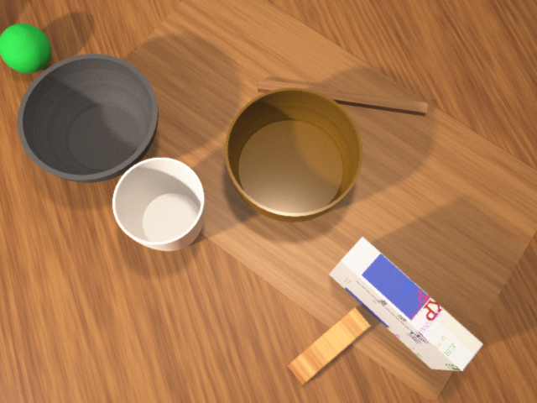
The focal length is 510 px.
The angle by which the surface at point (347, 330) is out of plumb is 90 degrees.
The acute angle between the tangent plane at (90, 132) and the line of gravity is 90 degrees.
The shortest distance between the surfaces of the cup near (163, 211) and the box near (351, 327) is 11.4 cm.
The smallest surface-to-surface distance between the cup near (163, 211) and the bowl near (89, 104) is 0.8 cm.
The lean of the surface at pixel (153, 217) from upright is 90 degrees.
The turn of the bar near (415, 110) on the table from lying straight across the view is 9 degrees.
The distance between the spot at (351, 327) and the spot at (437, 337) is 7.0 cm.
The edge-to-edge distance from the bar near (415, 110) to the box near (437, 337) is 12.9 cm.
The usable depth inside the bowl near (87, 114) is 4.0 cm.
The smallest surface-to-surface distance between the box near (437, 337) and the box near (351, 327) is 0.7 cm.
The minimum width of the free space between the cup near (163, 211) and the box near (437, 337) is 9.9 cm.
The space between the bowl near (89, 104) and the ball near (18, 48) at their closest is 3.5 cm.
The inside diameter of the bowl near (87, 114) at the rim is 9.5 cm.
